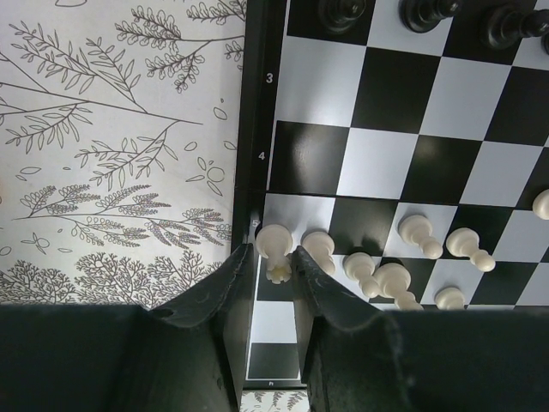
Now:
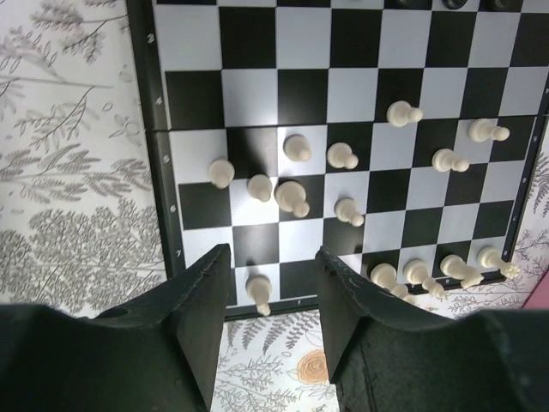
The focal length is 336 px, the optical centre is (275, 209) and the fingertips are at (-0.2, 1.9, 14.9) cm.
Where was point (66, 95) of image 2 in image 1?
[143, 127]
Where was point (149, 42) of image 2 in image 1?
[268, 82]
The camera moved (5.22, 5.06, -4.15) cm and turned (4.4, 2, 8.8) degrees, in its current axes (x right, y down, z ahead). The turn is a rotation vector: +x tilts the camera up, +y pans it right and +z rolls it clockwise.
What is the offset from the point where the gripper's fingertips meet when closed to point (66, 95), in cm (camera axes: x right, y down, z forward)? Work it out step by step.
In image 1: (143, 127)
Lens distortion: small
Without the rotation = (143, 127) rotated by (-4.4, -2, -8.8) degrees = (122, 175)
Disparity in y = 175 - 95 = 80 px
Pixels from centre = 175 - 209 = -34 px
Depth = (focal length * move down - pixels from centre * move ahead) / disparity = (336 * 5.06 - (-34) * (-4.15)) / 80 = (1700.16 - 141.1) / 80 = 1559.06 / 80 = 19.5 cm
Right of the camera: about -12.3 cm
Down from the camera: about -6.7 cm
From the fingertips = (right, down, depth) - fingertips = (-12.3, -6.7, 19.5) - (-0.2, 1.9, 14.9) = (-12.1, -8.6, 4.6) cm
Is that point where the fingertips would close? no
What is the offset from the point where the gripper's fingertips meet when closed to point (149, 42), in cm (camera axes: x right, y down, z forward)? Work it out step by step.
In image 1: (268, 82)
Lens distortion: small
Without the rotation = (268, 82) rotated by (-4.4, -2, -8.8) degrees = (240, 114)
Disparity in x = 240 - 149 = 91 px
Pixels from centre = 240 - 275 = -35 px
Depth = (focal length * move right - pixels from centre * move ahead) / disparity = (336 * 5.22 - (-35) * (-4.15)) / 91 = (1753.92 - 145.25) / 91 = 1608.67 / 91 = 17.7 cm
Right of the camera = (x - centre x) * depth / focal length = (149 - 275) * 17.7 / 336 = -6.6 cm
Down from the camera = (y - centre y) * depth / focal length = (42 - 209) * 17.7 / 336 = -8.8 cm
From the fingertips = (right, down, depth) - fingertips = (-6.6, -8.8, 17.7) - (-0.2, 1.9, 14.9) = (-6.4, -10.7, 2.8) cm
Is that point where the fingertips would close? no
